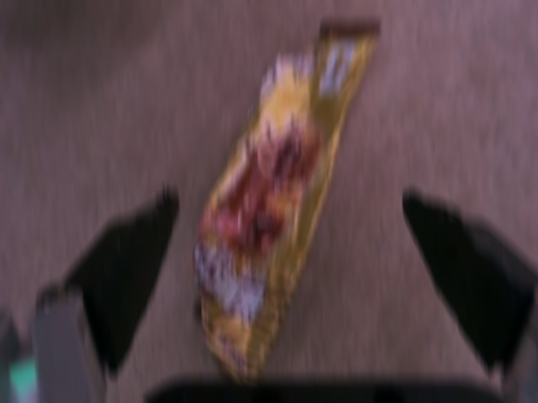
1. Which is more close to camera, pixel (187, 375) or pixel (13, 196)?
pixel (187, 375)
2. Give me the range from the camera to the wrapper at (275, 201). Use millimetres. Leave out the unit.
183
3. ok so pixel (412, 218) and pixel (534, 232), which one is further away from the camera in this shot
pixel (534, 232)
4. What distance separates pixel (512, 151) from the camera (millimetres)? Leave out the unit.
209
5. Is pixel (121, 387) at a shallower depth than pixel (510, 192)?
Yes.
